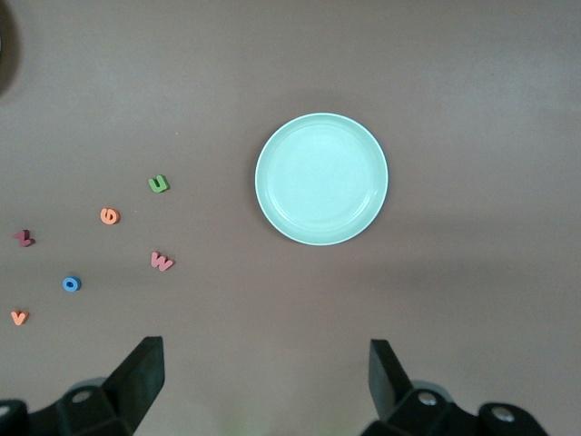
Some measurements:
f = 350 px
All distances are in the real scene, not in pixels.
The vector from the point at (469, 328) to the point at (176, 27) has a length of 670mm.
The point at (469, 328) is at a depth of 602mm.
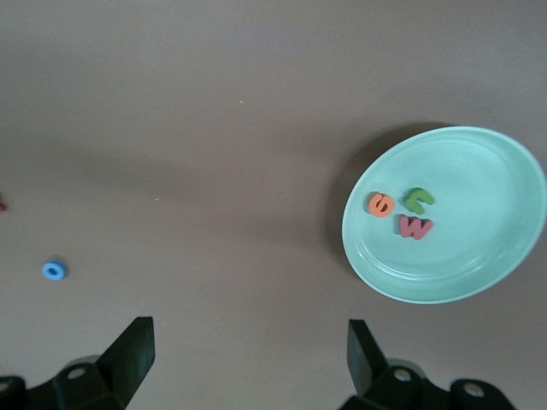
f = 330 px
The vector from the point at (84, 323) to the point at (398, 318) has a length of 414mm.
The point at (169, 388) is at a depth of 485mm.
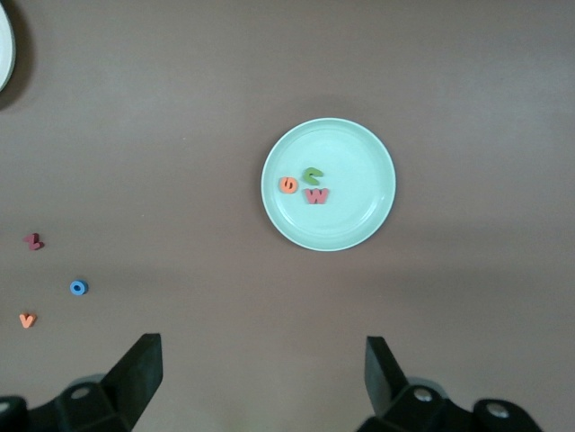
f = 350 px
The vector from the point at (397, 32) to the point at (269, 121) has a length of 222mm.
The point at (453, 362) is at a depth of 589mm.
